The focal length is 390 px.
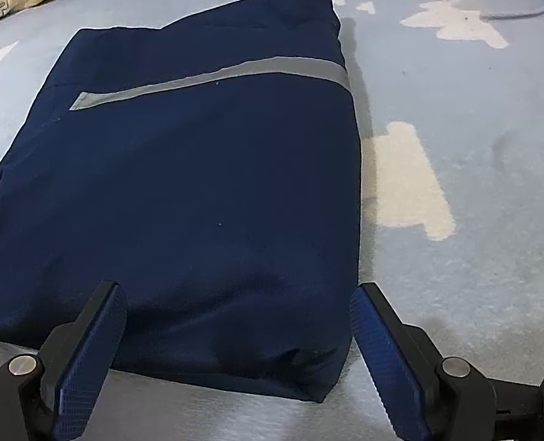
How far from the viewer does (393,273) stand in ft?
0.72

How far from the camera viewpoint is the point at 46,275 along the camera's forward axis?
0.648 feet

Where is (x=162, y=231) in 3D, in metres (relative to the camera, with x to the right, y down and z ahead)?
(-0.058, 0.006, 0.202)

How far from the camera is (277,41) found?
30.2cm

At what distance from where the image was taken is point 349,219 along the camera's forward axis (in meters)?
0.21

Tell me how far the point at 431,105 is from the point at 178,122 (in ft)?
0.68

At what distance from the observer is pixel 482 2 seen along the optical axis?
0.44 m

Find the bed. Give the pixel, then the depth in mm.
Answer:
[529,204], 232 mm

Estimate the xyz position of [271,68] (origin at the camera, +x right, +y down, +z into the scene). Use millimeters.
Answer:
(1, -110, 270)

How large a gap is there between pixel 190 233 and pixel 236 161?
0.168 ft

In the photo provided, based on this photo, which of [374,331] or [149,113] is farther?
[149,113]

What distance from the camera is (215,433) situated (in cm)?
18.2

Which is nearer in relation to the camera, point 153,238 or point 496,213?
point 153,238

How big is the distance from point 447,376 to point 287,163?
0.16m

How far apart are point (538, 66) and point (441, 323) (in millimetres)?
325

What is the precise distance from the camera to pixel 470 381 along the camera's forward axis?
2.88 inches

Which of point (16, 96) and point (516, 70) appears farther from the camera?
point (16, 96)

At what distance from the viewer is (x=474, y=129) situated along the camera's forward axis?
0.926 feet
